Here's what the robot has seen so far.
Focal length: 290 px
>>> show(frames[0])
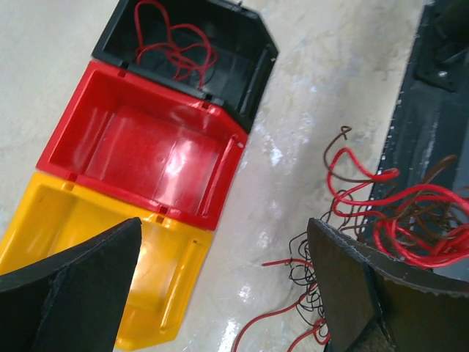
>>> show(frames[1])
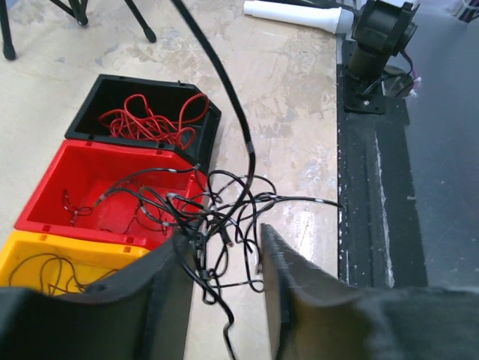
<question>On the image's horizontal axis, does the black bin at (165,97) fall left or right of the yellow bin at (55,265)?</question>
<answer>Right</answer>
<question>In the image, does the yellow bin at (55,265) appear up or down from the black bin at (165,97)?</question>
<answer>Down</answer>
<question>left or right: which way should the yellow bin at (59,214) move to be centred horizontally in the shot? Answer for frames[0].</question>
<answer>Right</answer>
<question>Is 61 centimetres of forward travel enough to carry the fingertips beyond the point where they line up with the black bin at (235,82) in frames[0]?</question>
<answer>Yes</answer>
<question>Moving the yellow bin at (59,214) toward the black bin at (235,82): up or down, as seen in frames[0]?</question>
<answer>Up</answer>
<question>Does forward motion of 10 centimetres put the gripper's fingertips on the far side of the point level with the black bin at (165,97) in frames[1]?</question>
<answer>No</answer>
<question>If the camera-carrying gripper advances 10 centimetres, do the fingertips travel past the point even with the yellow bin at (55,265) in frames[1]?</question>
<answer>Yes</answer>
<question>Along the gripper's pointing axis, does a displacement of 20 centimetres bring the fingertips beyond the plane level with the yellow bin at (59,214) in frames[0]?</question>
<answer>Yes</answer>
